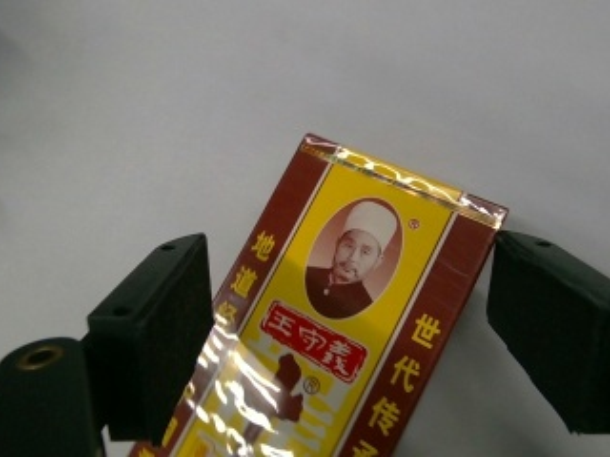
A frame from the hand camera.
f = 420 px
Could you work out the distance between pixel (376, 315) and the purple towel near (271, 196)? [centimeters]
not in the image
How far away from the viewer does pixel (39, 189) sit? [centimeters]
17.6 cm
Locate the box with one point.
(332, 362)
